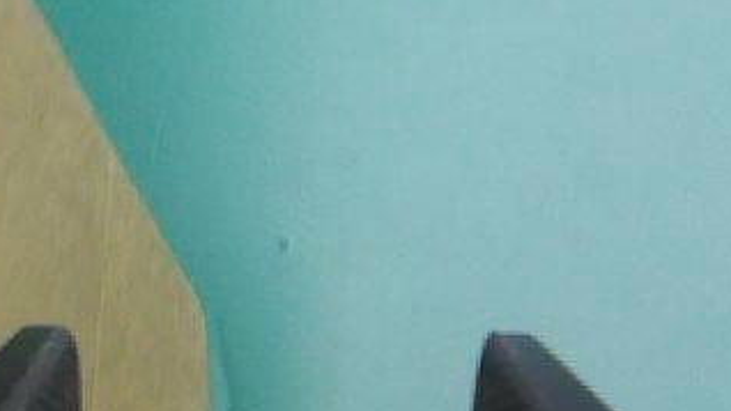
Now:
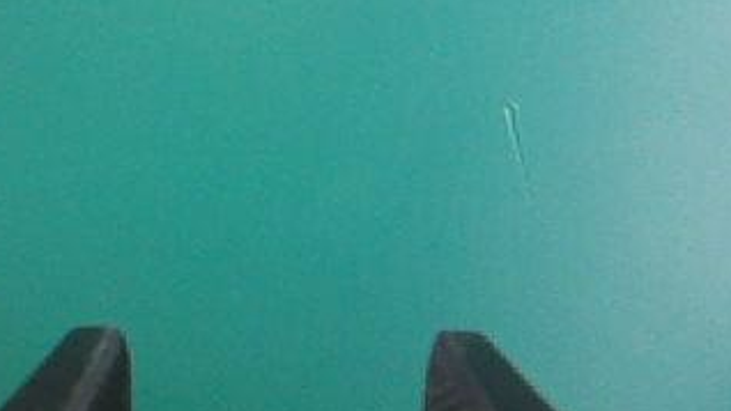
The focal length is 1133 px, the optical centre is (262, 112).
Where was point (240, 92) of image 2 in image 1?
out of view
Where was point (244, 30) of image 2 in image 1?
out of view
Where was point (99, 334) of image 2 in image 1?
on the gripper
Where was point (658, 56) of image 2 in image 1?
out of view
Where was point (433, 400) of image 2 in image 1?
on the gripper
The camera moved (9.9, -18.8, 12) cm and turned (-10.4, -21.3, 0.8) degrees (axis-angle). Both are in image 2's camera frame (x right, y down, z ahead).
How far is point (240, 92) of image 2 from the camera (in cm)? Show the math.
Same point in image 1: out of view, so can't triangulate
Depth ≈ 32.6 cm
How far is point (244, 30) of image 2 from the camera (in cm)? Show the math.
Same point in image 1: out of view, so can't triangulate
Depth ≈ 33.0 cm
